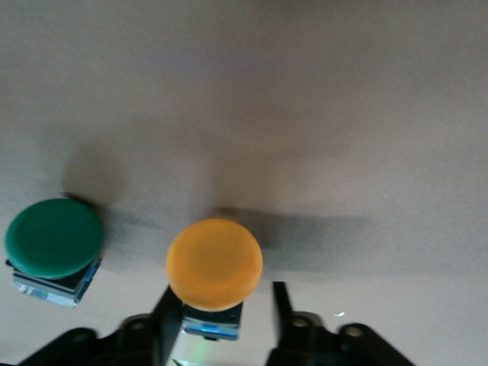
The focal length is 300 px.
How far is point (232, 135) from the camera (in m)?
0.104
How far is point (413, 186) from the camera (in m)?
0.108
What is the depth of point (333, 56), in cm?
7.9
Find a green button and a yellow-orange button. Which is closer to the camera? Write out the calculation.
Green button: pixel (53, 239), depth ~ 13.2 cm
Yellow-orange button: pixel (214, 263), depth ~ 11.2 cm
Compare the depths: 11.2 < 13.2
Answer: yellow-orange button
